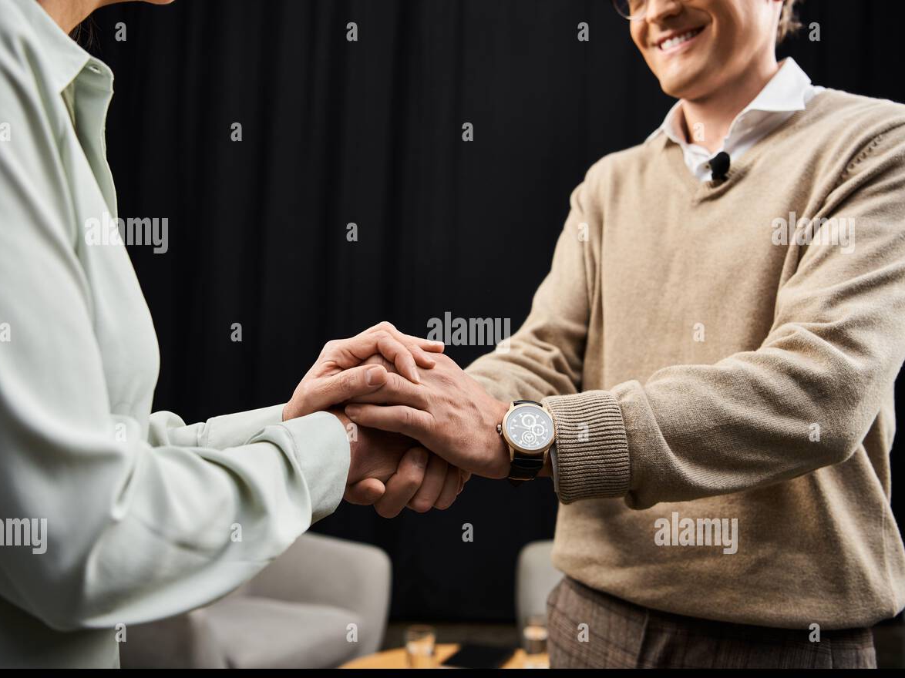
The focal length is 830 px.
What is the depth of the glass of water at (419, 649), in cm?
213.7
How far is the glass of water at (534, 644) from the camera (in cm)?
216.4
